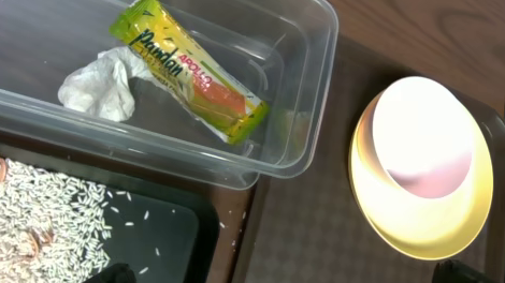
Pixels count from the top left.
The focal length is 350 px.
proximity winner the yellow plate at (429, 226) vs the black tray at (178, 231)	The black tray
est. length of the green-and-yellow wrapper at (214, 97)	13.3 cm
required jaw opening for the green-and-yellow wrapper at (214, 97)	4.2 cm
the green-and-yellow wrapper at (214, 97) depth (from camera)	29.7 cm
